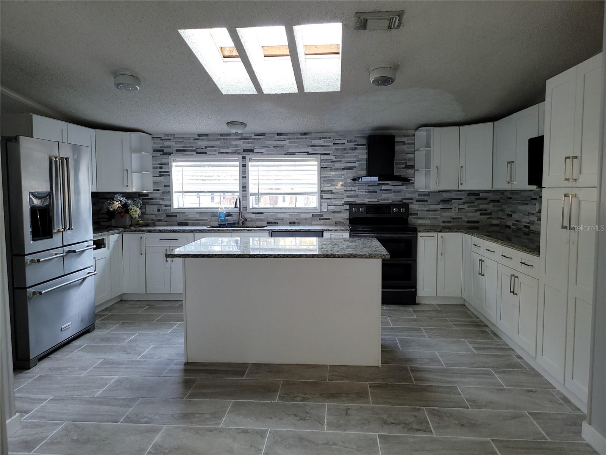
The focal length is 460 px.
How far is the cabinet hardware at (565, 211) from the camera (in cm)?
289.1
